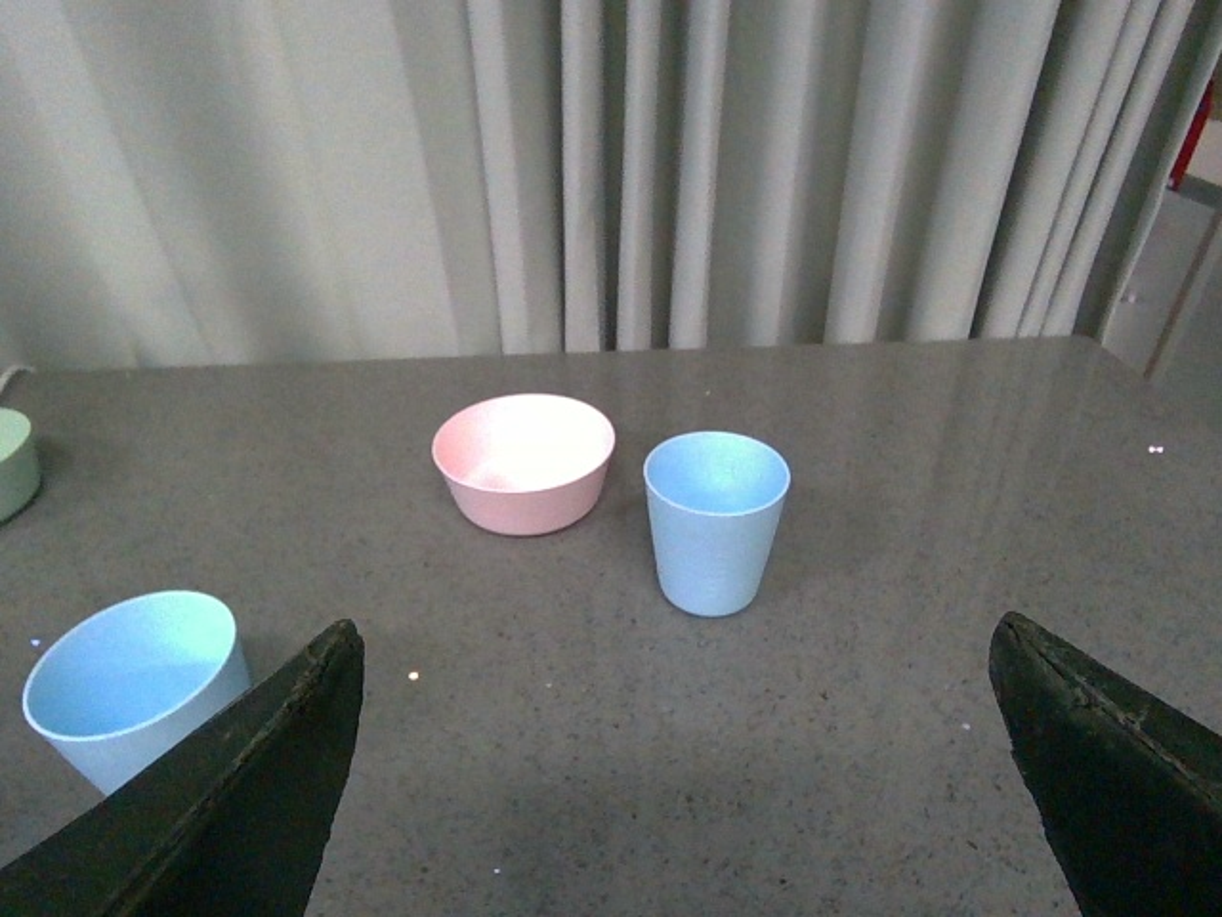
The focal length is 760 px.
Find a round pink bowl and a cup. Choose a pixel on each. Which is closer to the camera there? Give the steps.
Round pink bowl: pixel (524, 459), depth ≈ 56.0 cm
Cup: pixel (718, 486), depth ≈ 44.8 cm
Depths: 44.8 < 56.0
Closer to the camera: cup
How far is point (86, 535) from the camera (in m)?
0.500
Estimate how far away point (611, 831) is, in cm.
32.2
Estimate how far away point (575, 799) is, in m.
0.335
